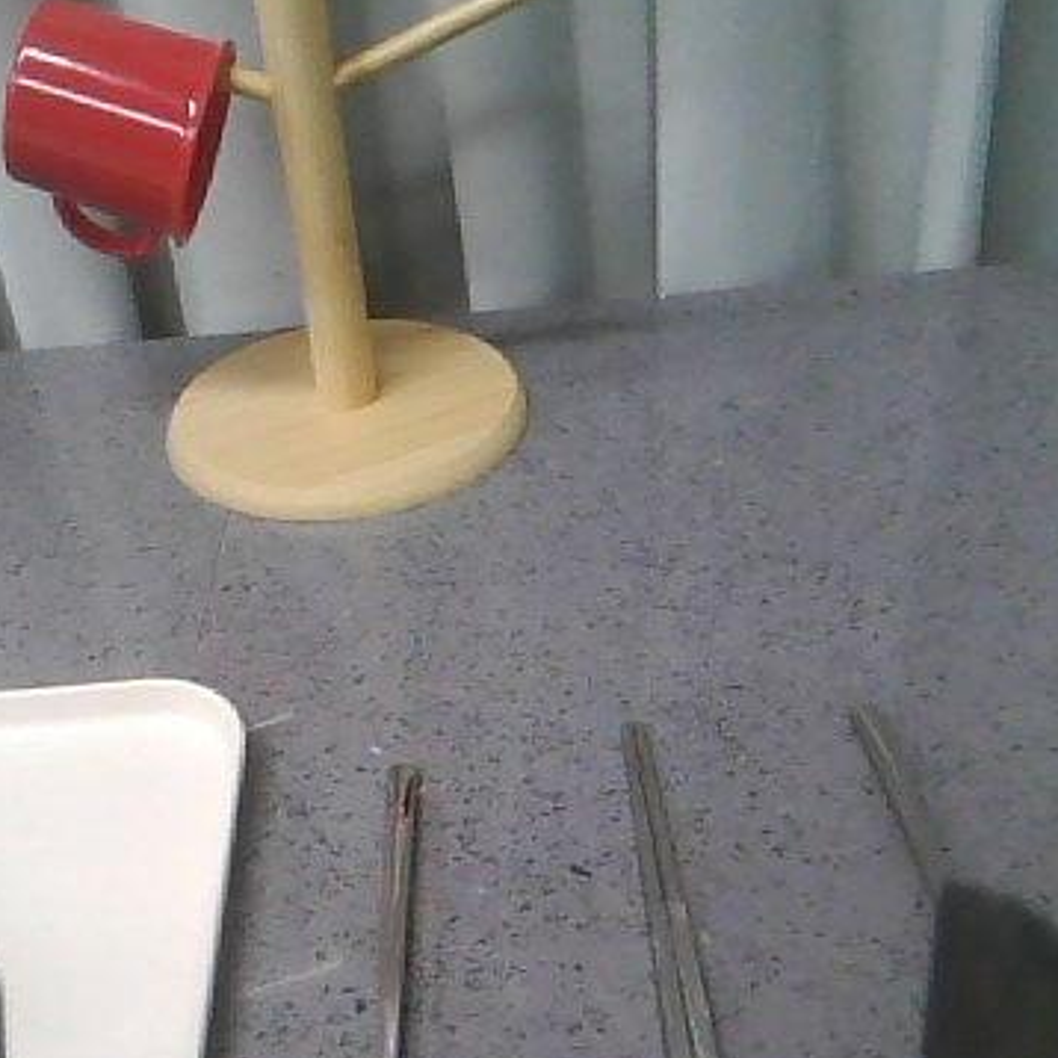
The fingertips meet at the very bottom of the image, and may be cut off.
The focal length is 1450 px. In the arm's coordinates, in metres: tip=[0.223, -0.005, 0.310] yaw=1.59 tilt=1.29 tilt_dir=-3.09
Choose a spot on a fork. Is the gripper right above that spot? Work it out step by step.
Fork: at (394, 1035)
Spot straight below the gripper: below the picture
Offset right in the picture ~ -0.043 m
Offset up in the picture ~ 0.158 m
Picture right, in the arm's axes = (cos(yaw), sin(yaw)) = (cos(1.59), sin(1.59)) = (-0.019, 1.000)
Picture up, in the arm's axes = (-sin(yaw), cos(yaw)) = (-1.000, -0.019)
Move = offset right * picture right + offset up * picture up = -0.043 * (-0.019, 1.000) + 0.158 * (-1.000, -0.019) = (-0.157, -0.046) m
Target = tip + move = (0.223, -0.005) + (-0.157, -0.046) = (0.066, -0.051) m
Distance to move = sqrt((-0.157)**2 + (-0.046)**2) = 0.164 m
Lined up (within 0.02 m)? 0.164 >= 0.02, so no
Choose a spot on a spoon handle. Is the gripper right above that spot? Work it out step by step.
Spoon handle: at (893, 790)
Spot straight below the gripper: below the picture
Offset right in the picture ~ 0.097 m
Offset up in the picture ~ 0.232 m
Picture right, in the arm's axes = (cos(yaw), sin(yaw)) = (cos(1.59), sin(1.59)) = (-0.019, 1.000)
Picture up, in the arm's axes = (-sin(yaw), cos(yaw)) = (-1.000, -0.019)
Move = offset right * picture right + offset up * picture up = 0.097 * (-0.019, 1.000) + 0.232 * (-1.000, -0.019) = (-0.234, 0.093) m
Target = tip + move = (0.223, -0.005) + (-0.234, 0.093) = (-0.011, 0.088) m
Distance to move = sqrt((-0.234)**2 + 0.093**2) = 0.252 m
Lined up (within 0.02 m)? 0.252 >= 0.02, so no
